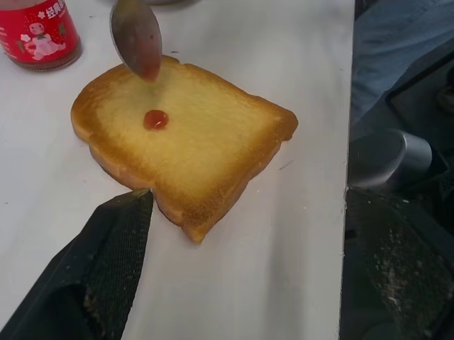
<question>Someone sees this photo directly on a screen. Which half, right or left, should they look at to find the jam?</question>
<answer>Left</answer>
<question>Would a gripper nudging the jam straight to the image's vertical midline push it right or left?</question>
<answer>Right</answer>
